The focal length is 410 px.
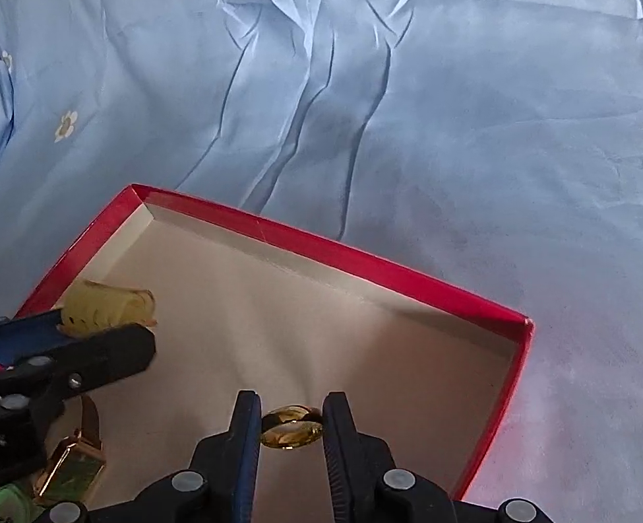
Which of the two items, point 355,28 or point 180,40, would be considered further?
point 180,40

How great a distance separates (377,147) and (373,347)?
113 mm

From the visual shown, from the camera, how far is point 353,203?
8.00 inches

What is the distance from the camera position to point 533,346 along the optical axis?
134mm

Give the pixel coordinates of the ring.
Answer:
(291, 427)

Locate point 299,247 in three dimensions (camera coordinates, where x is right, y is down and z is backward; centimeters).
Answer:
(-0.9, -0.5, -16.5)

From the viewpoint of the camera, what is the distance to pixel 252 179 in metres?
0.26

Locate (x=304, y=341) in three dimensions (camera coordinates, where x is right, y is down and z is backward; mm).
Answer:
(-7, 31, -156)

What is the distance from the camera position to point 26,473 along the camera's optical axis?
6.6 centimetres

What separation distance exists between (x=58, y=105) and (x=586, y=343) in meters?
0.59

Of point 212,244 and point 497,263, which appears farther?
point 212,244

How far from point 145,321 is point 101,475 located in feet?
0.23

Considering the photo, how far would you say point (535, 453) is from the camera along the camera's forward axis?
4.36 inches

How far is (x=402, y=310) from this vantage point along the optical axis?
150 millimetres

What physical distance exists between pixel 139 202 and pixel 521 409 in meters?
0.22

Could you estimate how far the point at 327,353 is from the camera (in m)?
0.15

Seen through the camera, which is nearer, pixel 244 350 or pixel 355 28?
pixel 244 350

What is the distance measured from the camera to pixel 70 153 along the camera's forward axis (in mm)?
363
